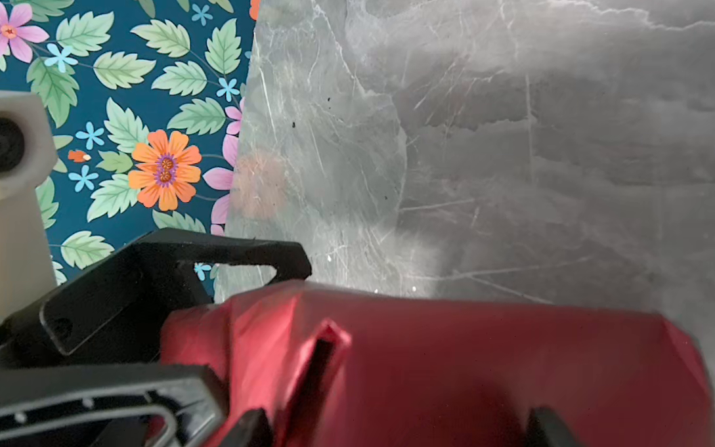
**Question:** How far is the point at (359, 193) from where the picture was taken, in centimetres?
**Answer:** 32.3cm or so.

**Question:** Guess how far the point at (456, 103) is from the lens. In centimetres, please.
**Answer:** That's 24.3cm.

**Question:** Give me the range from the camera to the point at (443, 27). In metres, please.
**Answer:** I'd say 0.257m.

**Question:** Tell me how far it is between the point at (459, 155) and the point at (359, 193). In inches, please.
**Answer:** My estimate is 4.0in.

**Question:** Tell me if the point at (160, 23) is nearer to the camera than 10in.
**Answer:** No.

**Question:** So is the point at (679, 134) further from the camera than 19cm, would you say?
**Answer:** No.

